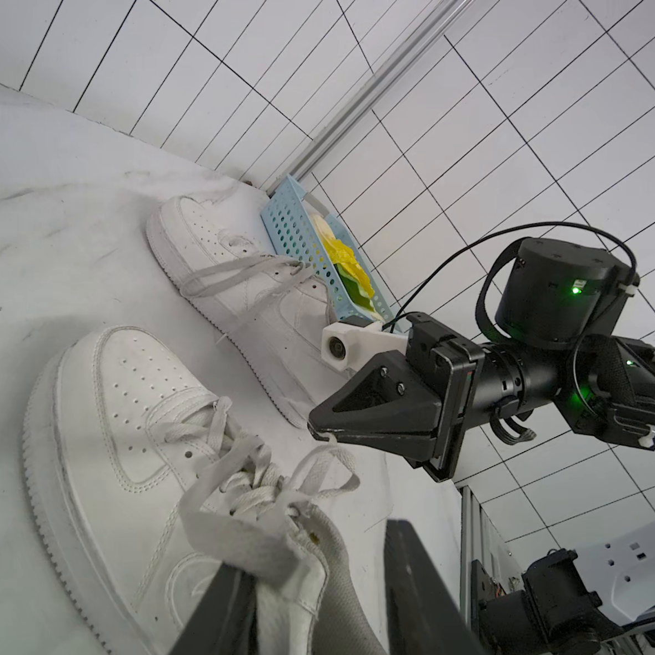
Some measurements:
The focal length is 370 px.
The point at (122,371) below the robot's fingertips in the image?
no
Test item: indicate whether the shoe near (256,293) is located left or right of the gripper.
left
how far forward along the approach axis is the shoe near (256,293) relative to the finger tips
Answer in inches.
10.9
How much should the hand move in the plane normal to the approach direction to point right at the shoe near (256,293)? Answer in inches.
1.7 left / 1.6 down
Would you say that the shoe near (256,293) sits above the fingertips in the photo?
yes
